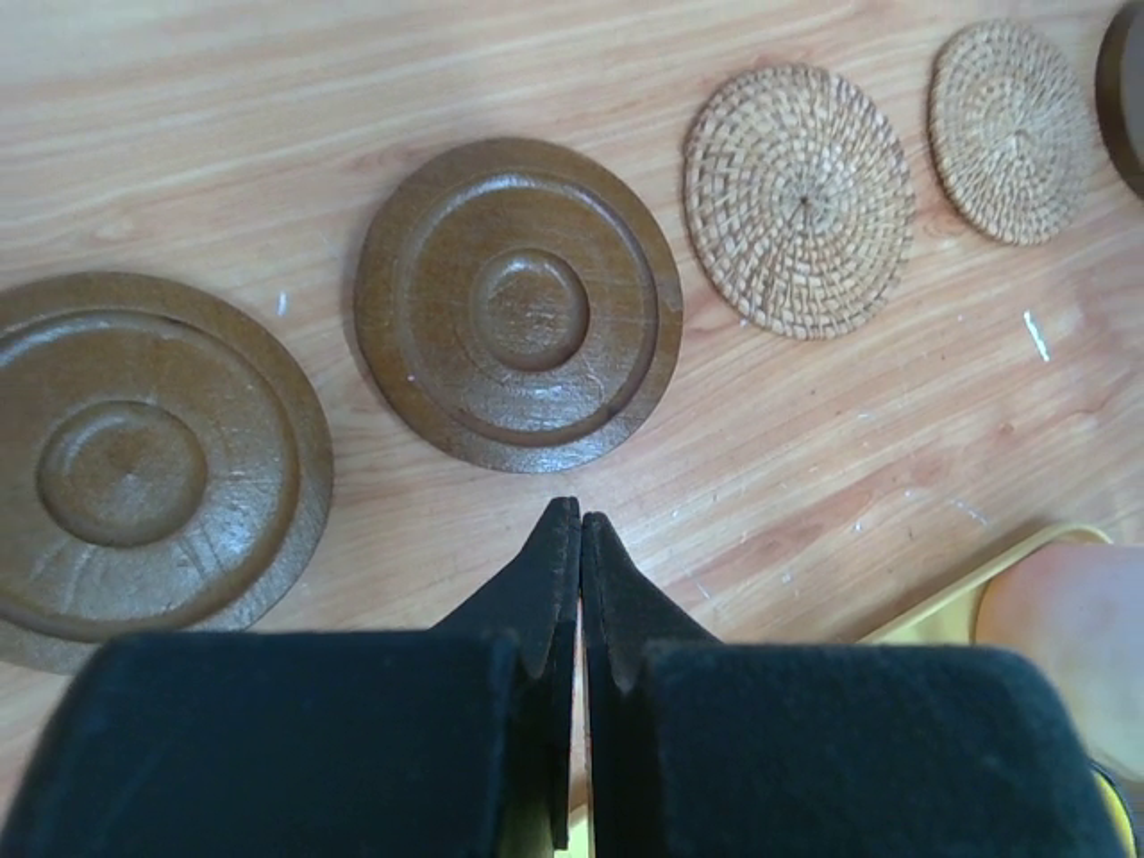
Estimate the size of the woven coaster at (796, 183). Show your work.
True size ≈ 10.6 cm
Edges: (799, 65), (799, 338)
Apparent size = 338 − 65 = 273 px
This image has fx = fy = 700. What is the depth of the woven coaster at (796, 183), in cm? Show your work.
Depth = focal length × true size ÷ apparent size = 700 × 10.6 ÷ 273 = 27.2 cm
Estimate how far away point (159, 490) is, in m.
0.20
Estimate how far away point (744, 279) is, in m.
0.26
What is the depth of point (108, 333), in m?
0.19
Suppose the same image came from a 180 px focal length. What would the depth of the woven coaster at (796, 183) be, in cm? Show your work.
Depth = focal length × true size ÷ apparent size = 180 × 10.6 ÷ 273 = 7.0 cm
